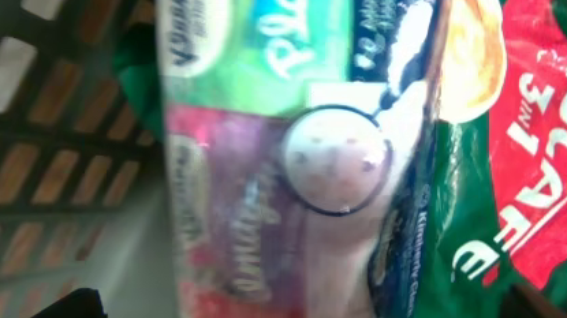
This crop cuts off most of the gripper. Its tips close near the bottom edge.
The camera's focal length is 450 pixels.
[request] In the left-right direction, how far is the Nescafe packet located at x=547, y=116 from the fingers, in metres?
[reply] The off-center distance of the Nescafe packet located at x=547, y=116 from the gripper centerline is 0.102 m right.
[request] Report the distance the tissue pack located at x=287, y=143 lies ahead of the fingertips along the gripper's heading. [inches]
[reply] The forward distance from the fingertips along the gripper's pointing direction to the tissue pack located at x=287, y=143 is 1.3 in.
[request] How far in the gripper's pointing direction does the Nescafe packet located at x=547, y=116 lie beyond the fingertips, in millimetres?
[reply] Ignoring sideways offset, the Nescafe packet located at x=547, y=116 is ahead of the fingertips along the gripper's axis by 77 mm.
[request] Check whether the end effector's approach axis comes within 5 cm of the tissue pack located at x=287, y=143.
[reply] yes
